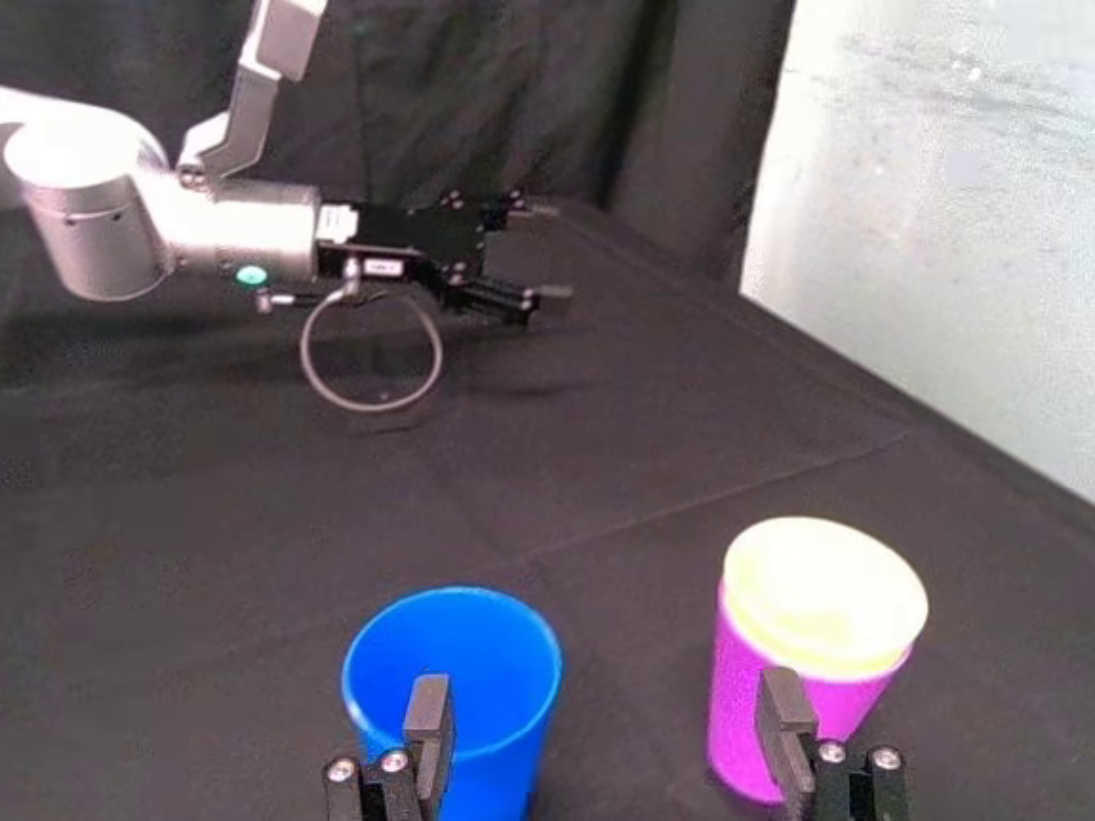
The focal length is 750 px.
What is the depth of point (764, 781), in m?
0.269
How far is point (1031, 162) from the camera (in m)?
0.688
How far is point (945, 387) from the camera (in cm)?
81.9
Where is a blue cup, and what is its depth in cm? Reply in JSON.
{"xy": [480, 637], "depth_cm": 25.5}
